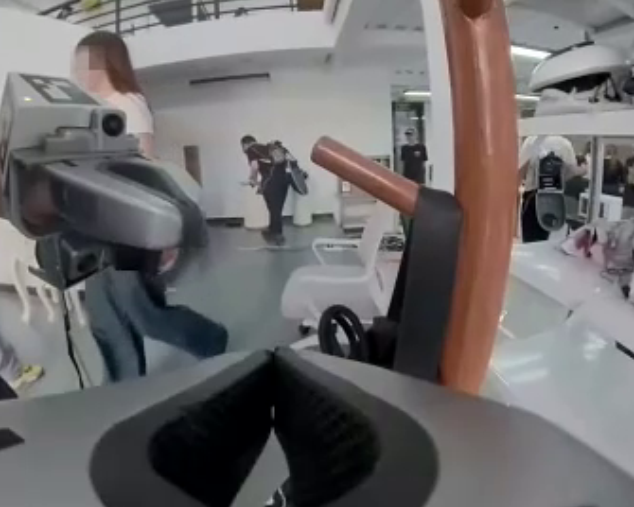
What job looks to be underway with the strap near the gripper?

Handling a black strap on a rack peg

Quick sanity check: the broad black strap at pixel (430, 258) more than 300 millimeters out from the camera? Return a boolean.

False

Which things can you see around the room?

I can see a copper-coloured post with a peg, a black strap, a white chair, another gripper, white tables and several people.

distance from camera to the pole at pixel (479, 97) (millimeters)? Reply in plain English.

Its depth is about 122 millimeters.

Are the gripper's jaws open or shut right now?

Closed, with the tips touching

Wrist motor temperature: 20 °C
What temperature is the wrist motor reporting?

The wrist motor is reporting 20 °C.

